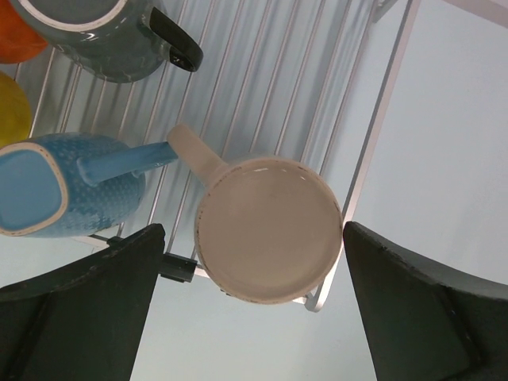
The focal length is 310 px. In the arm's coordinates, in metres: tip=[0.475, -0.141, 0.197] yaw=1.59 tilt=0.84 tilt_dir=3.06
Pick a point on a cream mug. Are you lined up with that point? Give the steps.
Cream mug: pixel (268, 226)
Spot straight below the gripper: (251, 227)
Offset right in the image ~ 0.009 m
Offset up in the image ~ 0.001 m
Image right, in the arm's axes = (cos(yaw), sin(yaw)) = (cos(1.59), sin(1.59)) = (-0.019, 1.000)
Image up, in the arm's axes = (-sin(yaw), cos(yaw)) = (-1.000, -0.019)
Move = offset right * image right + offset up * image up = 0.009 * (-0.019, 1.000) + 0.001 * (-1.000, -0.019) = (-0.001, 0.009) m
Goal = tip + move = (0.475, -0.141) + (-0.001, 0.009) = (0.474, -0.132) m
Distance to move = sqrt((-0.001)**2 + 0.009**2) = 0.009 m
Lined up (within 0.02 m)? 0.009 < 0.02, so yes
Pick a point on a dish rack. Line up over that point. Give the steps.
Dish rack: pixel (268, 91)
Spot straight below the gripper: (251, 227)
Offset right in the image ~ 0.034 m
Offset up in the image ~ 0.114 m
Image right, in the arm's axes = (cos(yaw), sin(yaw)) = (cos(1.59), sin(1.59)) = (-0.019, 1.000)
Image up, in the arm's axes = (-sin(yaw), cos(yaw)) = (-1.000, -0.019)
Move = offset right * image right + offset up * image up = 0.034 * (-0.019, 1.000) + 0.114 * (-1.000, -0.019) = (-0.115, 0.032) m
Goal = tip + move = (0.475, -0.141) + (-0.115, 0.032) = (0.360, -0.109) m
Distance to move = sqrt((-0.115)**2 + 0.032**2) = 0.119 m
Lined up to begin with (within 0.02 m)? 0.119 >= 0.02, so no
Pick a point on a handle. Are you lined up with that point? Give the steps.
Handle: pixel (186, 53)
Spot straight below the gripper: (251, 227)
Offset right in the image ~ -0.040 m
Offset up in the image ~ 0.119 m
Image right, in the arm's axes = (cos(yaw), sin(yaw)) = (cos(1.59), sin(1.59)) = (-0.019, 1.000)
Image up, in the arm's axes = (-sin(yaw), cos(yaw)) = (-1.000, -0.019)
Move = offset right * image right + offset up * image up = -0.040 * (-0.019, 1.000) + 0.119 * (-1.000, -0.019) = (-0.118, -0.042) m
Goal = tip + move = (0.475, -0.141) + (-0.118, -0.042) = (0.357, -0.183) m
Distance to move = sqrt((-0.118)**2 + (-0.042)**2) = 0.125 m
Lined up (within 0.02 m)? 0.125 >= 0.02, so no
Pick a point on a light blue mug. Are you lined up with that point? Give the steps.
Light blue mug: pixel (69, 184)
Spot straight below the gripper: (251, 227)
Offset right in the image ~ -0.102 m
Offset up in the image ~ 0.023 m
Image right, in the arm's axes = (cos(yaw), sin(yaw)) = (cos(1.59), sin(1.59)) = (-0.019, 1.000)
Image up, in the arm's axes = (-sin(yaw), cos(yaw)) = (-1.000, -0.019)
Move = offset right * image right + offset up * image up = -0.102 * (-0.019, 1.000) + 0.023 * (-1.000, -0.019) = (-0.021, -0.102) m
Goal = tip + move = (0.475, -0.141) + (-0.021, -0.102) = (0.454, -0.243) m
Distance to move = sqrt((-0.021)**2 + (-0.102)**2) = 0.104 m
Lined up (within 0.02 m)? 0.104 >= 0.02, so no
